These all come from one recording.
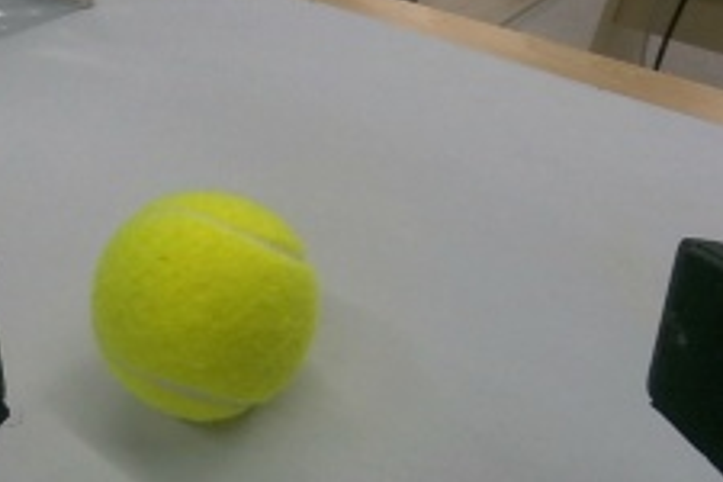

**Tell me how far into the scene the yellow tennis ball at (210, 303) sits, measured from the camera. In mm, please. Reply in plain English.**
The depth is 173 millimeters.

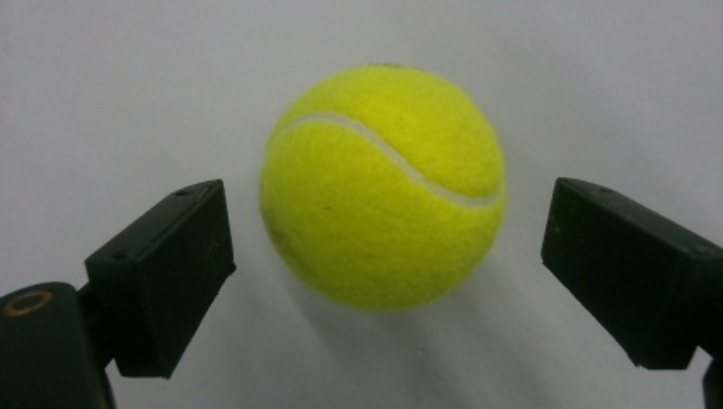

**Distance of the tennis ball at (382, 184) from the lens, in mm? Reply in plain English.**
Estimated at 75 millimeters.

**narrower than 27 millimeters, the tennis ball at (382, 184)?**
No.

